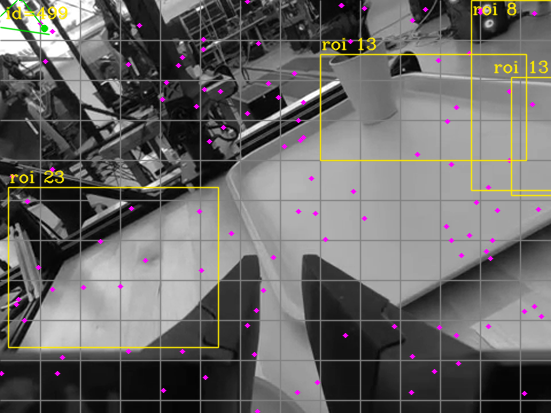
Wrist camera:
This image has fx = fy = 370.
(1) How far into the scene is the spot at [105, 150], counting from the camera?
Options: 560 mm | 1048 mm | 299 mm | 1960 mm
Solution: 1960 mm
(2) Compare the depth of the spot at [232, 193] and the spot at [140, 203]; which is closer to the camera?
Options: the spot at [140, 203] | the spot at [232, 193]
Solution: the spot at [232, 193]
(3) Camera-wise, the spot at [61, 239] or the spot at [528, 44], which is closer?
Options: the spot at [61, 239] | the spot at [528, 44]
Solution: the spot at [61, 239]
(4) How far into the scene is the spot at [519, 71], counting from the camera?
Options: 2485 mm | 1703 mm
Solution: 2485 mm
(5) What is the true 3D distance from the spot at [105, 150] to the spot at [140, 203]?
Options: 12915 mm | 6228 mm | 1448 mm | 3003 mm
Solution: 1448 mm
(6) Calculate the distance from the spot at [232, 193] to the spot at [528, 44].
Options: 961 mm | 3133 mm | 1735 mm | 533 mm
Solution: 3133 mm
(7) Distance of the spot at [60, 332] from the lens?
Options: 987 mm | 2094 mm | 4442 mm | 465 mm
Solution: 465 mm
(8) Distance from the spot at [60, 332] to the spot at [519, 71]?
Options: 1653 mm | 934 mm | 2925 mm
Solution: 2925 mm
